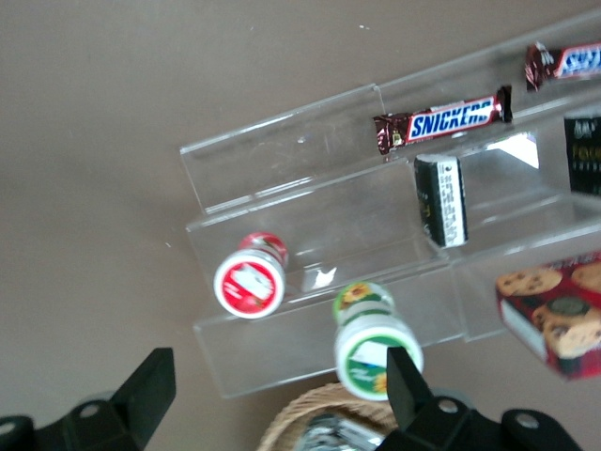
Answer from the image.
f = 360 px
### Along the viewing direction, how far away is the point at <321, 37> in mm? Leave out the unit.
405

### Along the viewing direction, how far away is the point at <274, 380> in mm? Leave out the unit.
334

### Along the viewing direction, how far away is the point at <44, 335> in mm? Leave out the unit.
500

